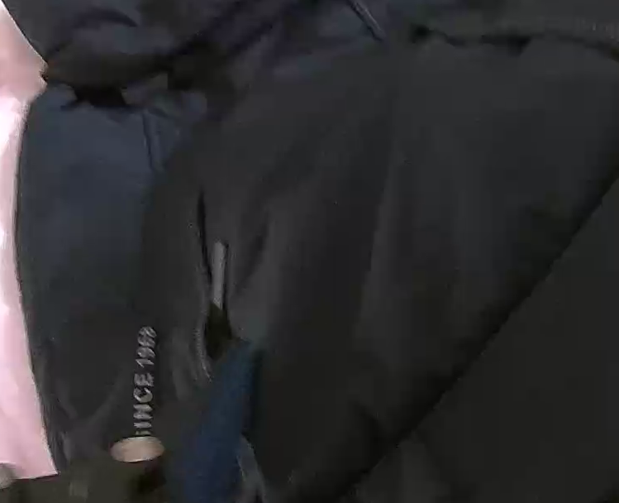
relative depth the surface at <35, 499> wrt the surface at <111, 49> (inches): -8.5
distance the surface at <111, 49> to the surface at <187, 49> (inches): 2.0
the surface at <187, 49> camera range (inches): 11.4
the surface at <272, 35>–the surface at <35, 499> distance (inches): 10.3
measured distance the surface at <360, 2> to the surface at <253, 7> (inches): 2.7
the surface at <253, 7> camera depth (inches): 11.1
